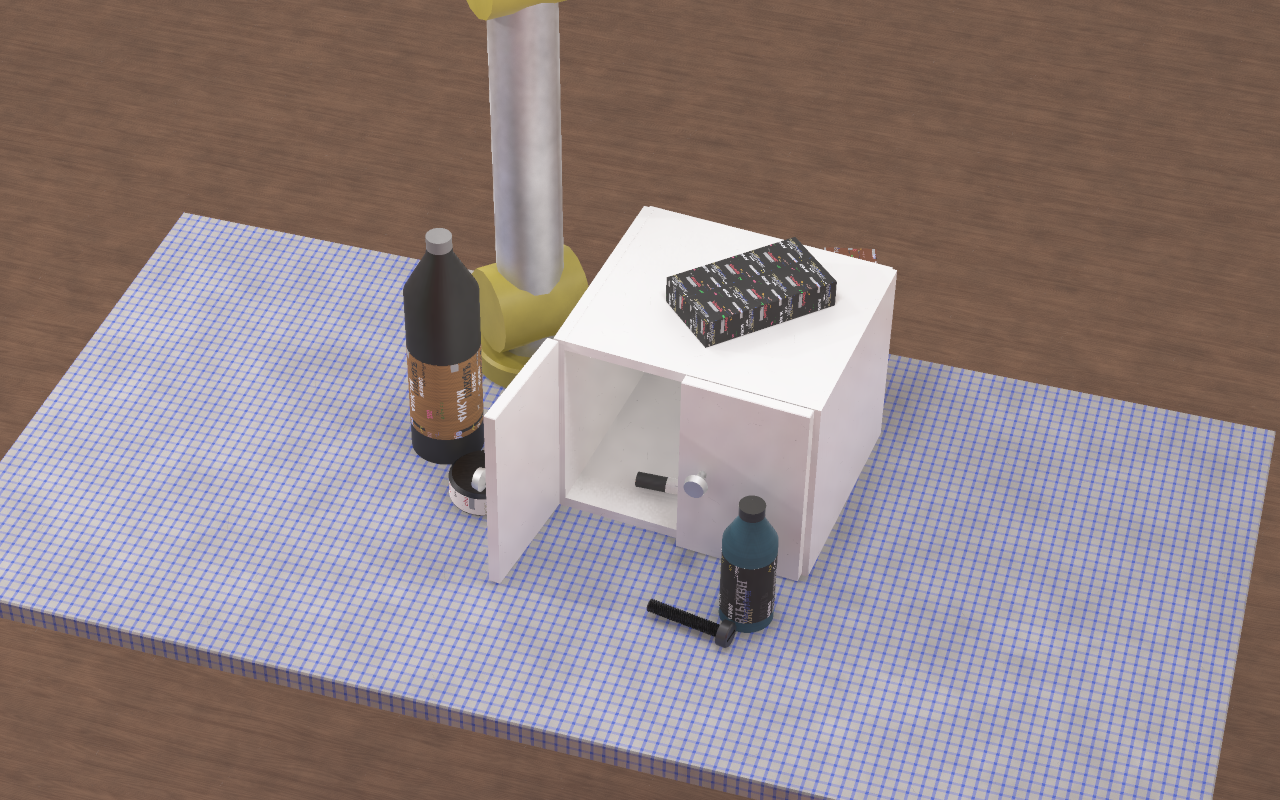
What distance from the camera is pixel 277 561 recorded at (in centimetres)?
294.6

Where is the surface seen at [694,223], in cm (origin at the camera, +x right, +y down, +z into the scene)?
(6.4, -20.9, 302.7)

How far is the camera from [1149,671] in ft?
9.30

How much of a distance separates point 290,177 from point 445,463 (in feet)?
6.67

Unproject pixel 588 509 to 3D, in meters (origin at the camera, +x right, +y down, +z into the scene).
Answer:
(-0.061, 0.129, 3.012)

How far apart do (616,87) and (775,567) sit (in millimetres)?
2558

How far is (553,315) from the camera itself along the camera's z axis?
3.13 m

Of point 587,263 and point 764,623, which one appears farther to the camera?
point 587,263

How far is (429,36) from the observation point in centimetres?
537.7

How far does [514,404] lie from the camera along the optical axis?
110.06 inches

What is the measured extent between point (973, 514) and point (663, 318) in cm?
45.1

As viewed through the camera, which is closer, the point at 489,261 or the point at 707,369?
the point at 707,369

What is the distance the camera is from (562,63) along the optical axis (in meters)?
5.31

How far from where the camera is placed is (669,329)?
2.88m

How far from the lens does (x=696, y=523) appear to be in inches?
115.55

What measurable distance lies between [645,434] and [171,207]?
2.06 metres

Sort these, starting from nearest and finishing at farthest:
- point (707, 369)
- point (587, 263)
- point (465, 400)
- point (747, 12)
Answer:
point (707, 369) → point (465, 400) → point (587, 263) → point (747, 12)

